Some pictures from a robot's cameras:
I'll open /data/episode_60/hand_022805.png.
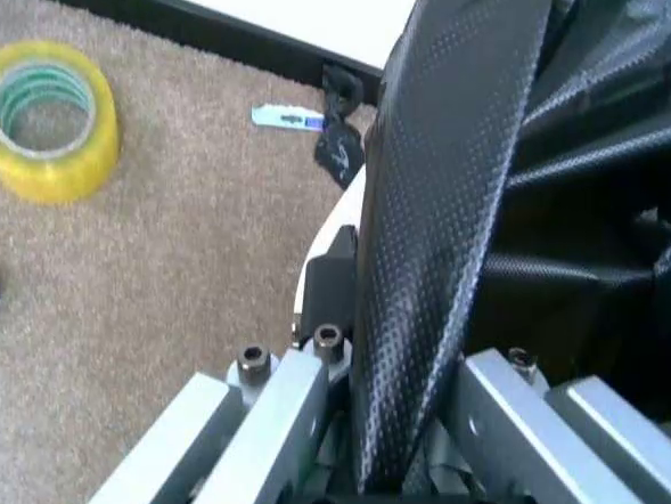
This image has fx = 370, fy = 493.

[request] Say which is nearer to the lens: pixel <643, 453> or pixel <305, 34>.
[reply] pixel <643, 453>
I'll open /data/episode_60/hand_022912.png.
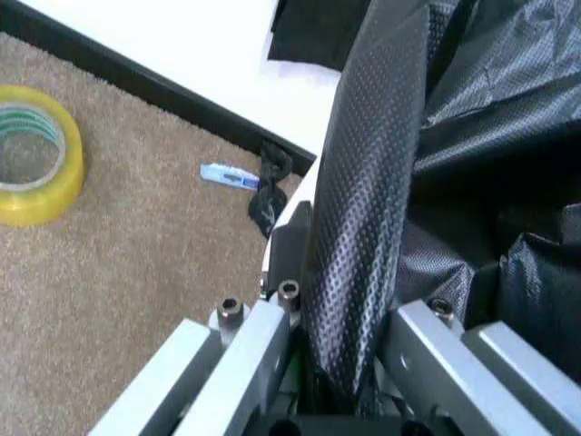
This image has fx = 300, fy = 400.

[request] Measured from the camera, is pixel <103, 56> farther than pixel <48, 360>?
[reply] yes
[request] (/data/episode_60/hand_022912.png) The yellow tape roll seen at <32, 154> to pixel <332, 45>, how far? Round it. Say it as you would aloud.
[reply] sixteen inches
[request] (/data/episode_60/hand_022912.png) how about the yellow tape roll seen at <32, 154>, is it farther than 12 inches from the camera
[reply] yes
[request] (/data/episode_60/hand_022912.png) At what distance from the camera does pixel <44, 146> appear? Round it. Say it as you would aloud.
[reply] fifteen inches
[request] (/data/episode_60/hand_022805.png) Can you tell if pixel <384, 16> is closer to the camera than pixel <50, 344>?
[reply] no
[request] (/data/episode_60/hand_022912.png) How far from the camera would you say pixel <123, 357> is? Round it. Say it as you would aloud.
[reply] fourteen inches
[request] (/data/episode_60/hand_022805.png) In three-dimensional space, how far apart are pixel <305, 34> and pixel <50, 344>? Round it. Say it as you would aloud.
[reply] fifteen inches
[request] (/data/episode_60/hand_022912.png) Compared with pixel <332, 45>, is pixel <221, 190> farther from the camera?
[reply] yes
